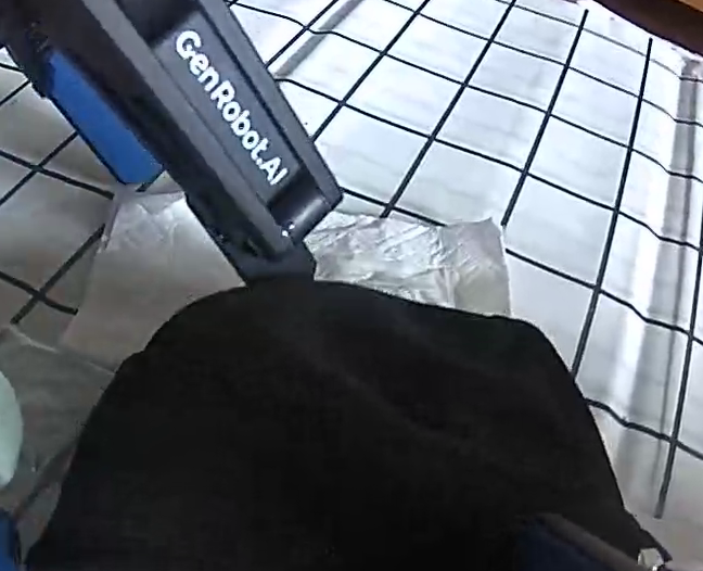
Is the camera closer to the spot at (96,421) than to the spot at (156,56)? no
Give a pixel on a black cloth, and its distance along the optical axis in cm. Write 'none' for anything that's not in the picture. (346,461), 14 cm
Which sits closer to the camera, the spot at (74,368) or the spot at (244,429), in this frame? the spot at (244,429)
